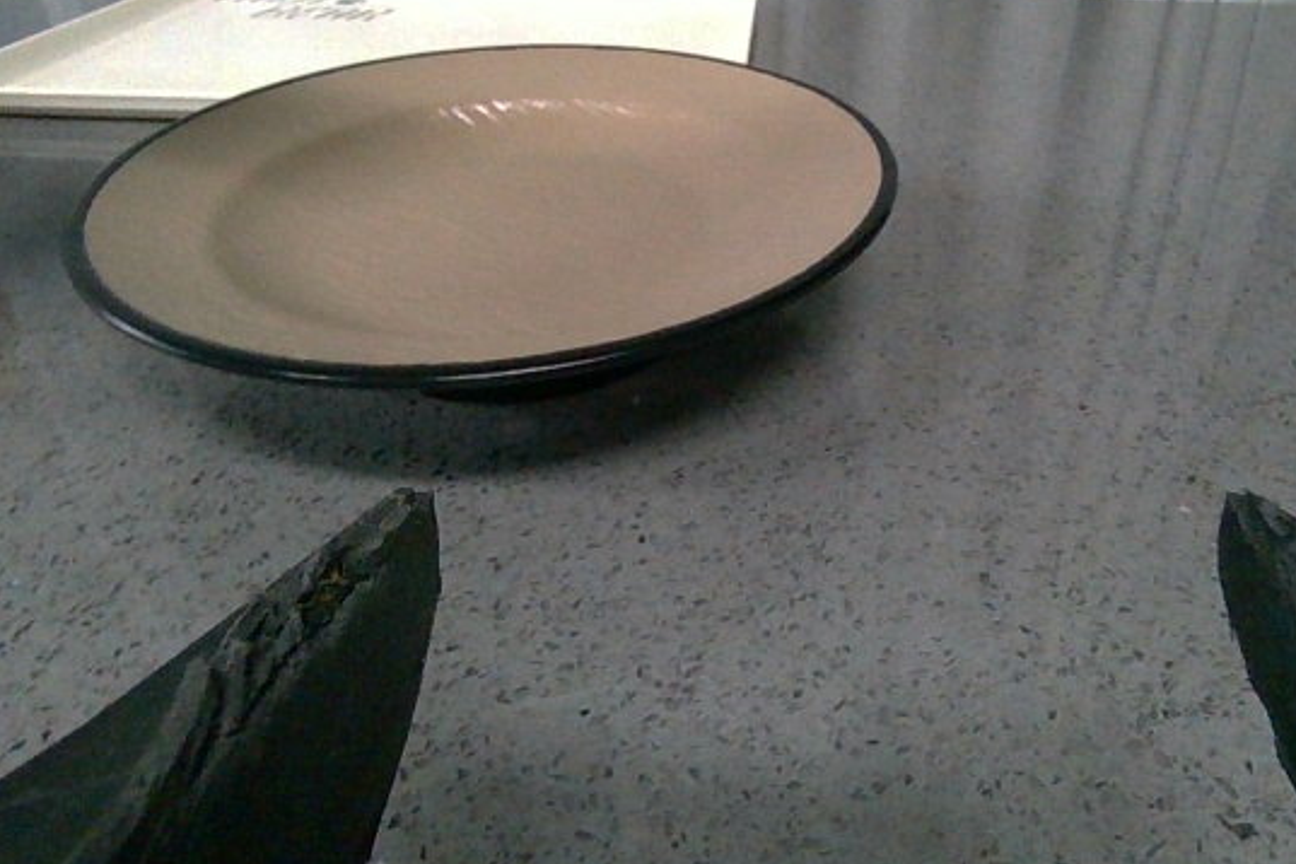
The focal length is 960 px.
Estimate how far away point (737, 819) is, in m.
0.158
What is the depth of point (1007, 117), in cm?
46.2
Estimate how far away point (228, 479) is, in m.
0.228
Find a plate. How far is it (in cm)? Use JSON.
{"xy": [488, 196], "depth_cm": 32.3}
